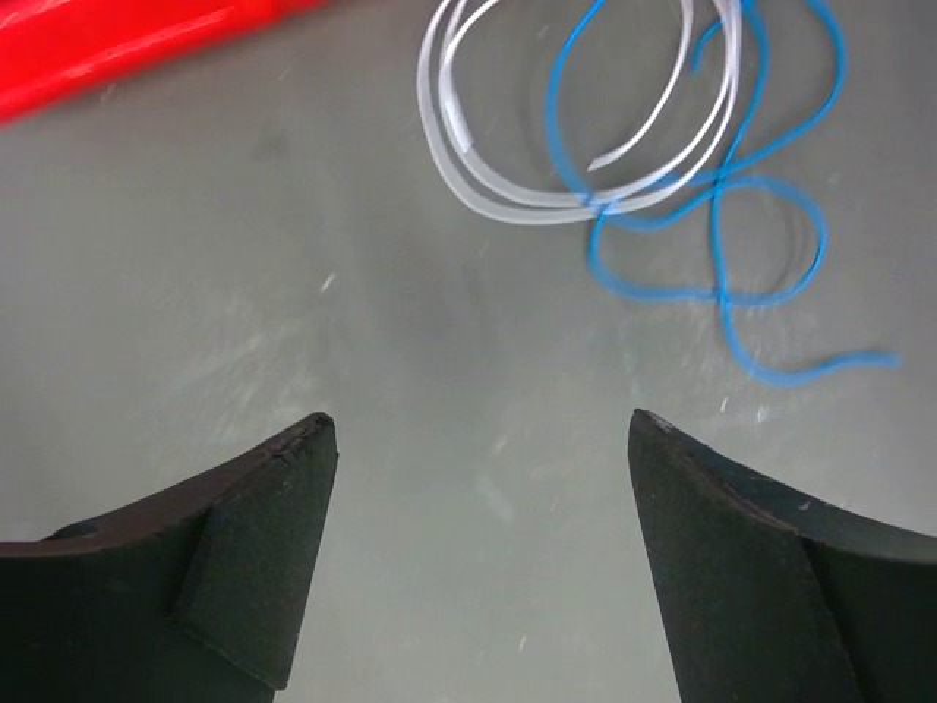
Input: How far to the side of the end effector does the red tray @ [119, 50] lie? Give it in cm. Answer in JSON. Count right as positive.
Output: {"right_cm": -11.4}
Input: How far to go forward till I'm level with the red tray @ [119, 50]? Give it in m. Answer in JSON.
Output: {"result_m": 0.103}
